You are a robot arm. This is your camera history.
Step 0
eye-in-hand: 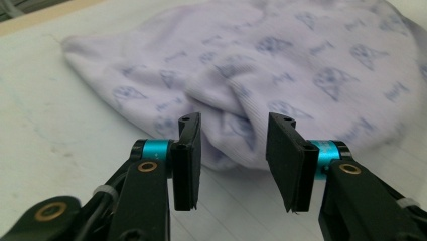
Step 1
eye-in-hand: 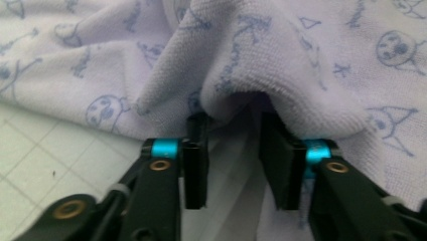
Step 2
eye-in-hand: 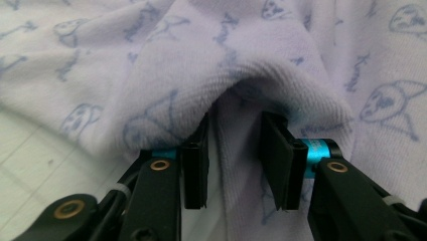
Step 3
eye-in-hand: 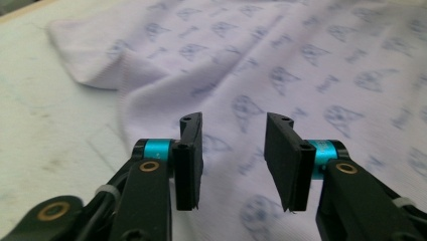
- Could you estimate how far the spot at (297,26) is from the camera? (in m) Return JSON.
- {"estimate_m": 0.254}
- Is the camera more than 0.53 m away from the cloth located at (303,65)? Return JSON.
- {"estimate": false}
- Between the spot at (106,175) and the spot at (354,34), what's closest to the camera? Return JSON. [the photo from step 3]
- {"estimate": "spot at (106,175)"}
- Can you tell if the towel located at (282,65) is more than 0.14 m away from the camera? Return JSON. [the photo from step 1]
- {"estimate": false}
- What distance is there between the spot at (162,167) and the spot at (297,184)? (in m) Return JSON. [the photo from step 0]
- {"estimate_m": 0.046}
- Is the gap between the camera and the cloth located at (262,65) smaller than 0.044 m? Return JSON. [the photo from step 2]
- {"estimate": false}
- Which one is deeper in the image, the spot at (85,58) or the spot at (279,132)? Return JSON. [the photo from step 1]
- {"estimate": "spot at (85,58)"}
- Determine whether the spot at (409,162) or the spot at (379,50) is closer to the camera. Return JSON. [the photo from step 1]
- {"estimate": "spot at (409,162)"}
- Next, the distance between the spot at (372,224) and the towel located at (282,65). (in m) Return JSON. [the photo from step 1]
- {"estimate_m": 0.051}
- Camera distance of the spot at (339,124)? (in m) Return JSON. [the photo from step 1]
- {"estimate_m": 0.079}
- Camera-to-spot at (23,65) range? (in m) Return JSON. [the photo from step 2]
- {"estimate_m": 0.106}
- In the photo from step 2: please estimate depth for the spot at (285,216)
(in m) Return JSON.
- {"estimate_m": 0.082}
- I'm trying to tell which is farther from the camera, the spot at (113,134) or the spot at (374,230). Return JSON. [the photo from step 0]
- {"estimate": "spot at (113,134)"}
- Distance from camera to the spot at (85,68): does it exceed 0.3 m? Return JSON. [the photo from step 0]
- {"estimate": false}
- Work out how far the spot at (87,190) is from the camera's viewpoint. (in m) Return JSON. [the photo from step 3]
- {"estimate_m": 0.152}
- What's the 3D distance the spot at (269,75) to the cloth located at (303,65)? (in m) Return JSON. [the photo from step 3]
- {"estimate_m": 0.037}
